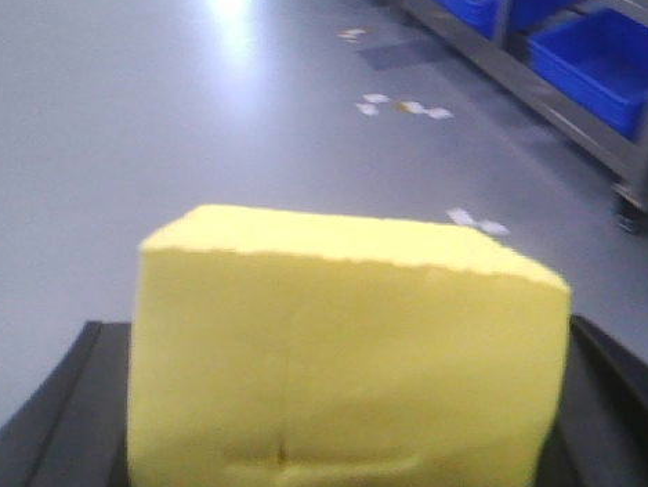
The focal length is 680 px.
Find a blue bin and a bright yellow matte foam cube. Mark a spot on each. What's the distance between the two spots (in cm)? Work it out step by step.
Blue bin: at (600, 57), depth ~ 206.4 cm
Bright yellow matte foam cube: at (341, 374), depth ~ 8.1 cm
Difference across the image ~ 88.8 cm
Depth difference = 206.4 - 8.1 = 198.3 cm
Distance = sqrt(difference across the image**2 + depth difference**2) = sqrt(88.8**2 + 198.3**2) = 217.3 cm
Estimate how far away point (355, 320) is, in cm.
8.0
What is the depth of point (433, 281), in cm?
8.1
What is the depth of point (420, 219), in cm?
173.1
